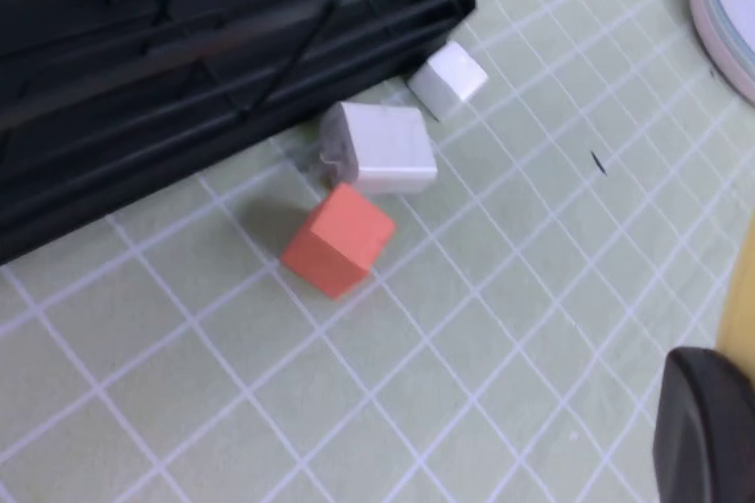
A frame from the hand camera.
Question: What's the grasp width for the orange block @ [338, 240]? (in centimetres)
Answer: 3.6 cm

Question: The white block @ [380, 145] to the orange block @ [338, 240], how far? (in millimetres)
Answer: 69 mm

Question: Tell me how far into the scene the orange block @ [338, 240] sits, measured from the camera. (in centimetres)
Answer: 36.8 cm

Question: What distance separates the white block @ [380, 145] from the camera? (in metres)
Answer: 0.415 m

